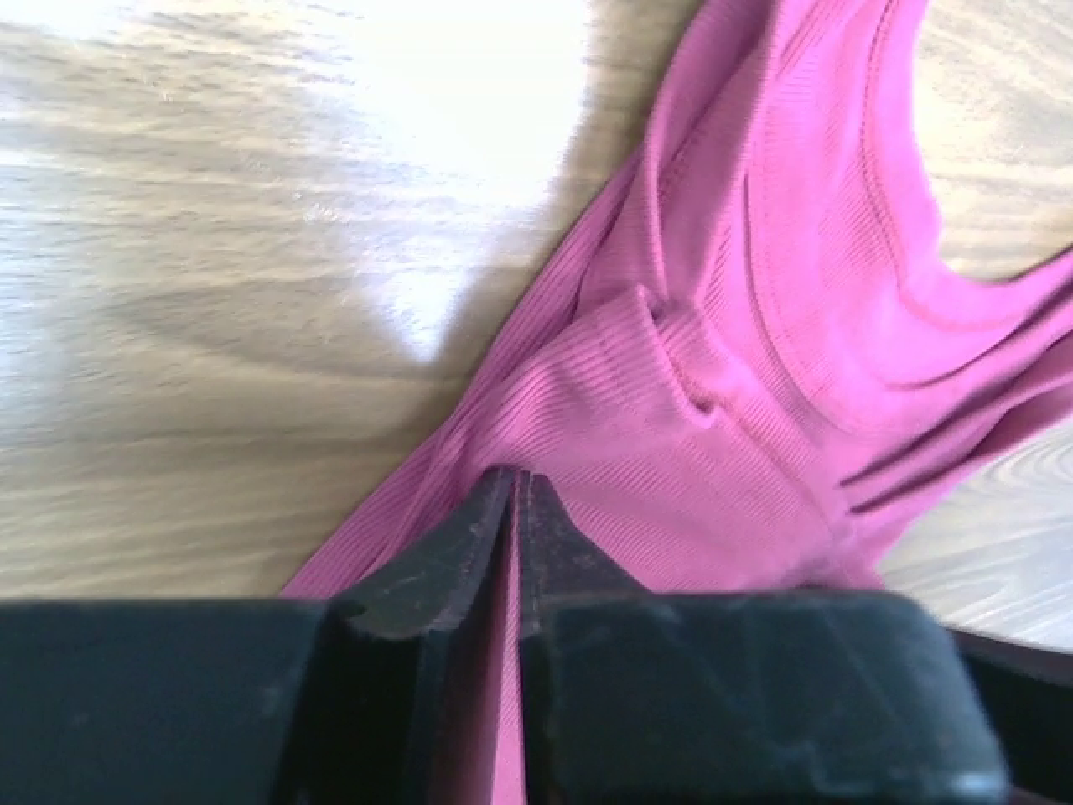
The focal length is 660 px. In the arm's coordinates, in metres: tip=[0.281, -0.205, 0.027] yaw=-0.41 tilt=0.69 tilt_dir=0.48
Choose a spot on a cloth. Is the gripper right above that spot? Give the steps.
Cloth: at (704, 421)
Going straight down, the gripper lands at: (491, 459)
Error right in the image ≈ 0.052 m
Error up in the image ≈ 0.006 m
Image right, in the arm's axes = (cos(yaw), sin(yaw)) = (cos(-0.41), sin(-0.41)) = (0.917, -0.399)
Image up, in the arm's axes = (-sin(yaw), cos(yaw)) = (0.399, 0.917)
Move = error right × image right + error up × image up = 0.052 × (0.917, -0.399) + 0.006 × (0.399, 0.917) = (0.050, -0.015) m
New position = tip + move = (0.281, -0.205) + (0.050, -0.015) = (0.331, -0.220) m
Distance to move = √(0.050² + (-0.015)²) = 0.052 m
Lined up (within 0.02 m)? 0.052 ≥ 0.02, so no
